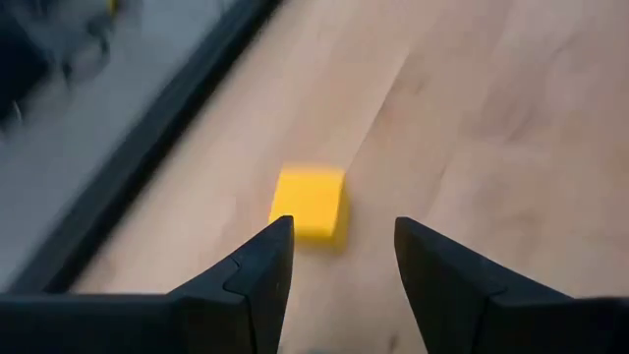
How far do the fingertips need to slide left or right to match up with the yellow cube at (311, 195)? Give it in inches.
The lateral move that lines the hand up with the yellow cube at (311, 195) is 0.5 in to the left.
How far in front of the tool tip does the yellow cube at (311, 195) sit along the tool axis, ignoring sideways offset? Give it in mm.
The yellow cube at (311, 195) lies ahead of the gripper tips, along the gripper axis, by 31 mm.
